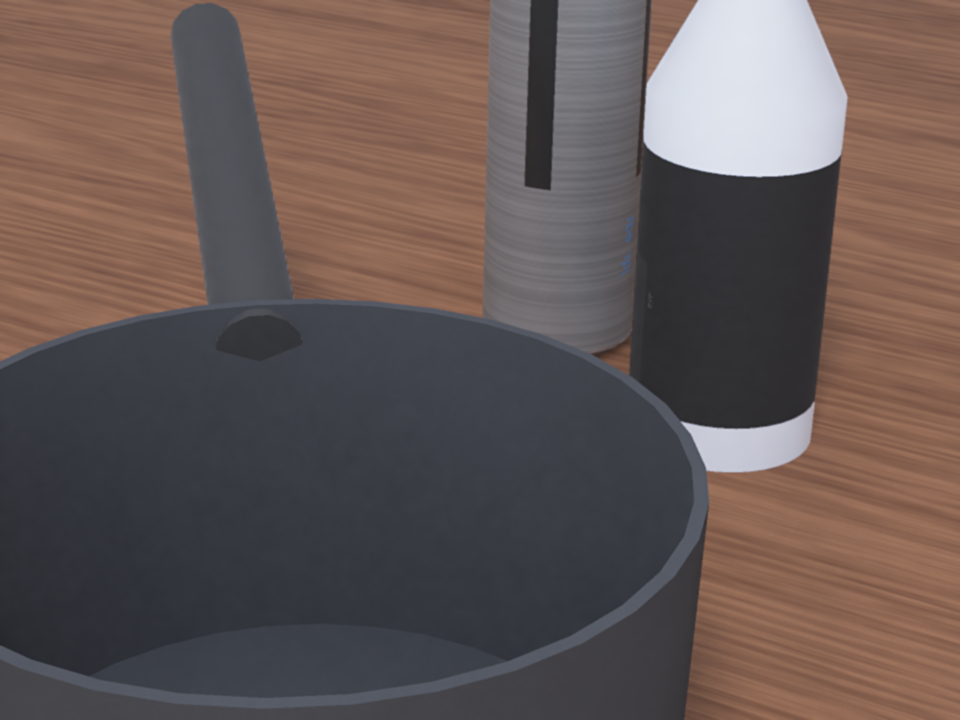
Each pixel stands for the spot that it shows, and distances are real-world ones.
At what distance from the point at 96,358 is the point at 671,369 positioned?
0.656 ft

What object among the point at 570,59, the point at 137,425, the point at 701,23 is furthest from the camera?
the point at 570,59

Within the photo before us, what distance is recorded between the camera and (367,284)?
724 millimetres

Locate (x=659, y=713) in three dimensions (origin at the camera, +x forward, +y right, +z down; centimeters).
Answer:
(37.6, 3.5, 6.9)

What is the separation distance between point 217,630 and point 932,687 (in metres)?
0.185

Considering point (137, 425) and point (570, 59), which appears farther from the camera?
point (570, 59)

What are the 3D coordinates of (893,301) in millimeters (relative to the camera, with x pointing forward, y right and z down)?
(721, 154, -22)

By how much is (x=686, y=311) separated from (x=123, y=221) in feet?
0.942

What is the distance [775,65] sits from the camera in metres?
0.550

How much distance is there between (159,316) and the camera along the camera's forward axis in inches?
18.26

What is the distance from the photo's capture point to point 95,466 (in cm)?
46.7

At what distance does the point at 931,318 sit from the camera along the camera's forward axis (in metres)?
0.707

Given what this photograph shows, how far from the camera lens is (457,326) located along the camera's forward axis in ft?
1.534

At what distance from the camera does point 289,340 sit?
475mm

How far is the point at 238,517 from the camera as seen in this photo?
1.617 ft

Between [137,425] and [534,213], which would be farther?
[534,213]

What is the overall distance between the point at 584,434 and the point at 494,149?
8.36 inches

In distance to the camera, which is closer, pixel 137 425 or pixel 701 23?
pixel 137 425

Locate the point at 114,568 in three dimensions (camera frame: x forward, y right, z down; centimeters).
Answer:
(48.1, -9.1, 5.2)

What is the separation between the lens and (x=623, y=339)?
2.210 feet

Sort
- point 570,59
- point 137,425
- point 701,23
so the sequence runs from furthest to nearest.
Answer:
point 570,59 → point 701,23 → point 137,425

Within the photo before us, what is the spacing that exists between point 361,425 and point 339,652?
60mm

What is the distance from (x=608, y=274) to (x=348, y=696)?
0.346 meters
